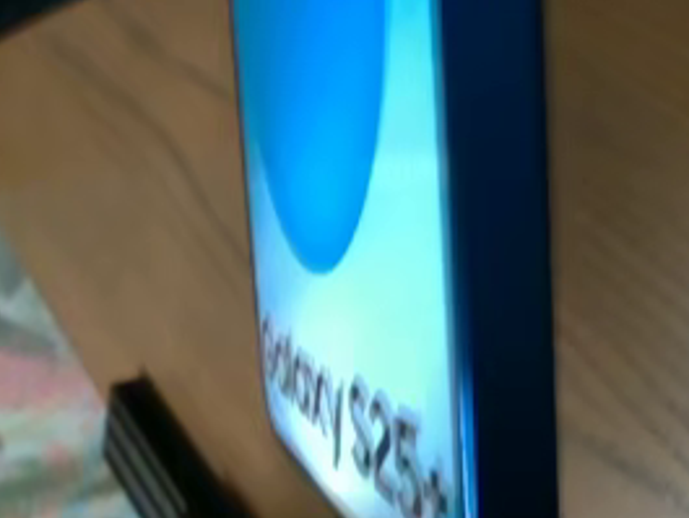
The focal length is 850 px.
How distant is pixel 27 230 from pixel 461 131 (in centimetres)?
63.0

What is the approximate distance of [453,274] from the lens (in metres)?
0.064

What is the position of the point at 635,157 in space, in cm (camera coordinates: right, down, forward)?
(7.8, -2.7, 22.2)

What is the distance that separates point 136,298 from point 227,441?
113 millimetres

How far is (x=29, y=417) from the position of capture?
38.55 inches

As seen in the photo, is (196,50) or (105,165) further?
(105,165)

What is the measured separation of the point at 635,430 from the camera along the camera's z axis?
0.232m

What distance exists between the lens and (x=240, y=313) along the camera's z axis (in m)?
0.404

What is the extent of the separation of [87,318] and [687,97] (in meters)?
0.449

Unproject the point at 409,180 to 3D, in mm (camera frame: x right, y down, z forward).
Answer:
(5, -6, 67)

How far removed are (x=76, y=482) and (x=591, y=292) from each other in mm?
970

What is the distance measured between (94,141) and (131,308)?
3.97 inches

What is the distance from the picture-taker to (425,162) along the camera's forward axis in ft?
0.212

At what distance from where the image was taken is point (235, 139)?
38.7cm

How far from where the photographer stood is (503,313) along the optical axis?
6.4cm

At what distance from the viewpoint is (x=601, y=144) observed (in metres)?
0.231

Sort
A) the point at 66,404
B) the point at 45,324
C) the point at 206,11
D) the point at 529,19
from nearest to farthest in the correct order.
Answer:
the point at 529,19 < the point at 206,11 < the point at 45,324 < the point at 66,404

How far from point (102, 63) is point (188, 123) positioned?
10.5cm

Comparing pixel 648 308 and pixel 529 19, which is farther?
pixel 648 308

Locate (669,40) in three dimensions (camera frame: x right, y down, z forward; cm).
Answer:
(8.2, -5.5, 21.1)

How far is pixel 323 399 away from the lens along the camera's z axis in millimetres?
95

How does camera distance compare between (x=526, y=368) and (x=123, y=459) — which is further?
(x=123, y=459)

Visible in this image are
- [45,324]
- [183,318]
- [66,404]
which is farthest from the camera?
[66,404]
